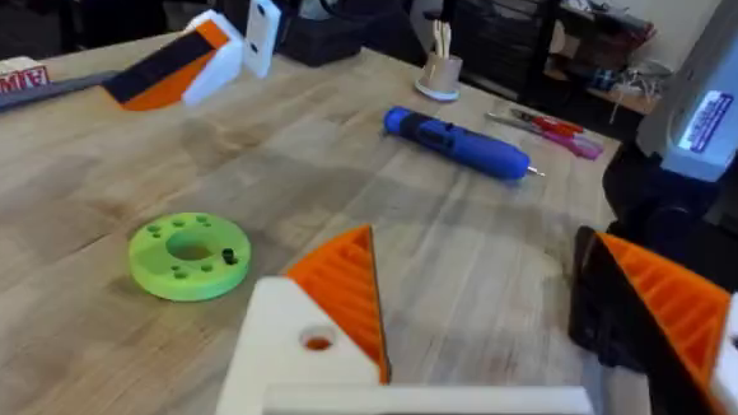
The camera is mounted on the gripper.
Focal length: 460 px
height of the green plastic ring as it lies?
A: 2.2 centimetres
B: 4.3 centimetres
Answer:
A
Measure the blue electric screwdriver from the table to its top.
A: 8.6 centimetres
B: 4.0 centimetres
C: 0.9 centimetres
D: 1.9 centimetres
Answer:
B
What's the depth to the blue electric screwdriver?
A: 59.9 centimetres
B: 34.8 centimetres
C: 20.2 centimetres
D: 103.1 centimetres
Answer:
A
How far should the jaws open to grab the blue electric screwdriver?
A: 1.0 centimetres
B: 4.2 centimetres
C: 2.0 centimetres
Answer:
B
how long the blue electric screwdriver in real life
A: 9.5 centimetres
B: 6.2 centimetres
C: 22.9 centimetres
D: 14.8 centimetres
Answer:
C
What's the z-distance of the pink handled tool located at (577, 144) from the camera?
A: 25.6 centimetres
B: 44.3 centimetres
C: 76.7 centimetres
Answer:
C
